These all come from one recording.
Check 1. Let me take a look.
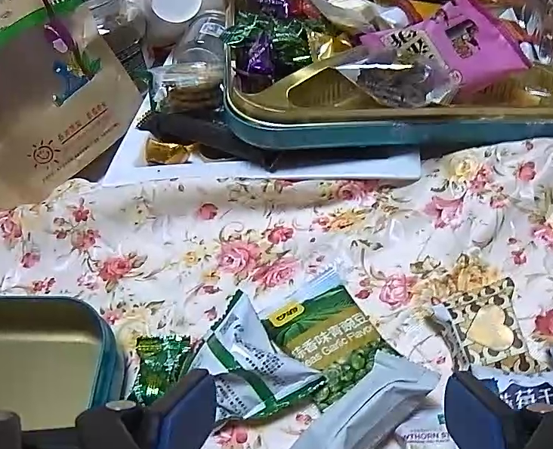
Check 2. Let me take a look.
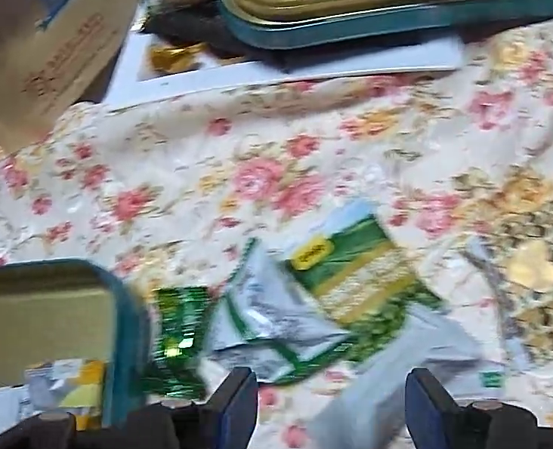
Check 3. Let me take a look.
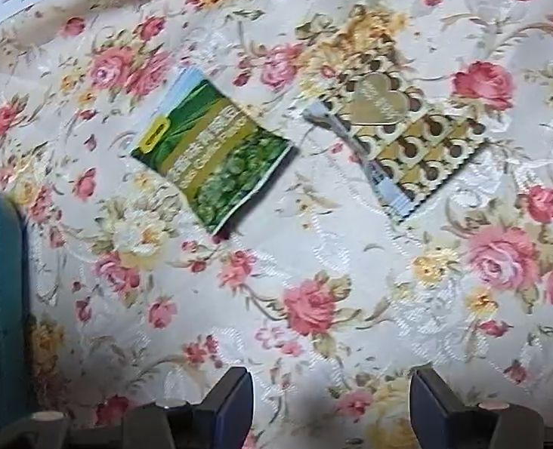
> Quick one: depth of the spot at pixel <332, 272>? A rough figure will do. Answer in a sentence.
The distance from the camera to the spot at pixel <332, 272> is 23 centimeters.
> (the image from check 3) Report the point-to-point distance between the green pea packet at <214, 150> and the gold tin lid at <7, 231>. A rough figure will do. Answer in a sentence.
Taking depth into account, the green pea packet at <214, 150> and the gold tin lid at <7, 231> are 12 centimeters apart.
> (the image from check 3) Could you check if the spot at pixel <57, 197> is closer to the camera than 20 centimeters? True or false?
false
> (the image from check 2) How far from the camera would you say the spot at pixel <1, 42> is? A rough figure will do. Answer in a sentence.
The distance between the lens and the spot at pixel <1, 42> is 35 centimeters.
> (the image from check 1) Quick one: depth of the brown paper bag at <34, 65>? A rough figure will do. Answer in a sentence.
Looking through the camera, the brown paper bag at <34, 65> is about 40 centimeters away.
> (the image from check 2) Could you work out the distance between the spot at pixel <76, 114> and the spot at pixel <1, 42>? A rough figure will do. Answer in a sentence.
The Euclidean distance from the spot at pixel <76, 114> to the spot at pixel <1, 42> measures 8 centimeters.
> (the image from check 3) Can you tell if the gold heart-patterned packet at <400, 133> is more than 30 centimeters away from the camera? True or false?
false
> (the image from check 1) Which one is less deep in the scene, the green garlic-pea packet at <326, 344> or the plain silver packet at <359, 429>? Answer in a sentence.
Between the green garlic-pea packet at <326, 344> and the plain silver packet at <359, 429>, the one more in the foreground is the plain silver packet.
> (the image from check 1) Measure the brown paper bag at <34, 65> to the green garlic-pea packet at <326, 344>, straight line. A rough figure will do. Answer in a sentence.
Taking depth into account, the brown paper bag at <34, 65> and the green garlic-pea packet at <326, 344> are 30 centimeters apart.
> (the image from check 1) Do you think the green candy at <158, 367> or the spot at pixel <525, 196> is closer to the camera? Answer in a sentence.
Of the green candy at <158, 367> and the spot at pixel <525, 196>, the one in front from the camera's view is the green candy at <158, 367>.
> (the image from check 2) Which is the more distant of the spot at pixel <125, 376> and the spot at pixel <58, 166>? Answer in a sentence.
Between the spot at pixel <125, 376> and the spot at pixel <58, 166>, the object deeper in the scene is the spot at pixel <58, 166>.
